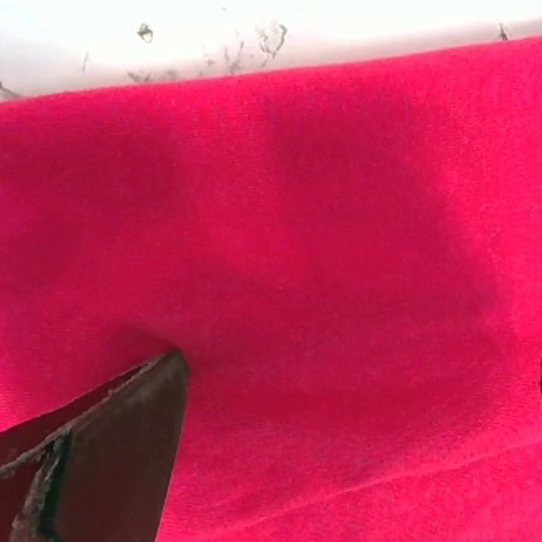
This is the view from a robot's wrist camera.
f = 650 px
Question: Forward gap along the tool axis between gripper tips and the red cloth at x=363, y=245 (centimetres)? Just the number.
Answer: 1.5

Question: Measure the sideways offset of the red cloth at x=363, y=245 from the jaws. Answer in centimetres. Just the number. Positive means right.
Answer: 0.1

